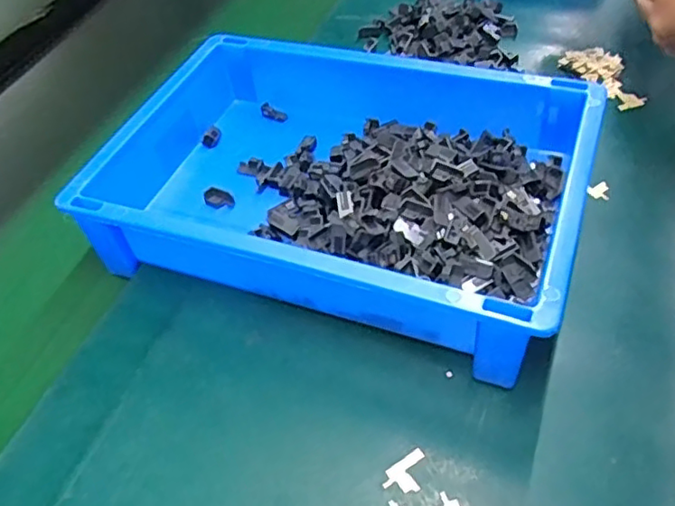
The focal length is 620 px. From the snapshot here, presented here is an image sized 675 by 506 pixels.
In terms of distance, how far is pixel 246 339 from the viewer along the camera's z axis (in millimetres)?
381

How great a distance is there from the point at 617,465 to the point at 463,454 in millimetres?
79

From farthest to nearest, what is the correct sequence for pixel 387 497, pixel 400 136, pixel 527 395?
pixel 400 136 → pixel 527 395 → pixel 387 497

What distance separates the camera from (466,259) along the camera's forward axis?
14.68 inches

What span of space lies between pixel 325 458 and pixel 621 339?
19.0cm

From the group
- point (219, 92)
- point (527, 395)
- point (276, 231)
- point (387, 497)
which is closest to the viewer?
point (387, 497)

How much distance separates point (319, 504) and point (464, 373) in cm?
11.0

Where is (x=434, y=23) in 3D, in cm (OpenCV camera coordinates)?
(8.7, -20.7, 55.8)

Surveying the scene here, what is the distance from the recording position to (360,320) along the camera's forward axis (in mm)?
372

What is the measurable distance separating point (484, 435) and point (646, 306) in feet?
0.45

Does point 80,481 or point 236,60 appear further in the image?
point 236,60

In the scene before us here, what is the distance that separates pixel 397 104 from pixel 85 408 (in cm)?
31.0

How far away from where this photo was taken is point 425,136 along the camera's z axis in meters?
0.45

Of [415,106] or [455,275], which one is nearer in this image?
[455,275]

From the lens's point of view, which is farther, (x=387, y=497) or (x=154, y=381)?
(x=154, y=381)

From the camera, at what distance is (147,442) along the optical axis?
34.3 cm

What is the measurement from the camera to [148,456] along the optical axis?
0.34 m

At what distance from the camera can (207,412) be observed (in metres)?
0.35

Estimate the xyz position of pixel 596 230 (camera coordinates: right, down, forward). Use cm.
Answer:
(18.0, -1.5, 42.9)

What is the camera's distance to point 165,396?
14.12 inches

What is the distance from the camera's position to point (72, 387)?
1.190ft

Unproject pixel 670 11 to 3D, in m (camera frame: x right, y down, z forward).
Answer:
(0.237, -0.172, 0.440)
